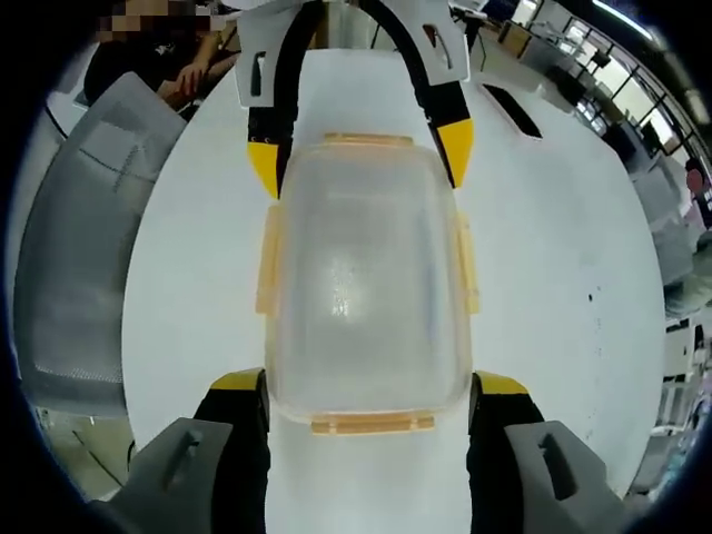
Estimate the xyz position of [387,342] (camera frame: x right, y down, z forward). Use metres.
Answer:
(0.014, 0.043, 0.138)

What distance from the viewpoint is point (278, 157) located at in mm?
123

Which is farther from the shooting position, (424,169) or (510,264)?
(510,264)

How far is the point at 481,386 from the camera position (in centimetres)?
8.4

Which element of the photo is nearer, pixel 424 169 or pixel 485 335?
pixel 424 169

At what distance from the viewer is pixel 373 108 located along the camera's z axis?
25.5cm

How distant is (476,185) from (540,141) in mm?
232

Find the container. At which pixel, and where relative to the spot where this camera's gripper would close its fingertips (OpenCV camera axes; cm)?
[366,278], offset (-1.0, -5.0, 2.5)

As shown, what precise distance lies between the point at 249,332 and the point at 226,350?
1.16 inches

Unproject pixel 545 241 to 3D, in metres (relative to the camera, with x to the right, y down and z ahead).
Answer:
(0.217, -0.035, 0.220)

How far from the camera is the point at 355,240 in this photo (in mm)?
158

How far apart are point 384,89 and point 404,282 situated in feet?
0.98

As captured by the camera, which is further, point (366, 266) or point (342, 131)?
point (342, 131)

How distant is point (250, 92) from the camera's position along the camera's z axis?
9.0 centimetres

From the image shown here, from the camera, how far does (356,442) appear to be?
6.11 inches

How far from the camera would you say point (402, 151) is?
15.0 cm

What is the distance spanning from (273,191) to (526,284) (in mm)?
246

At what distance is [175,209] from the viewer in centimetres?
19.8
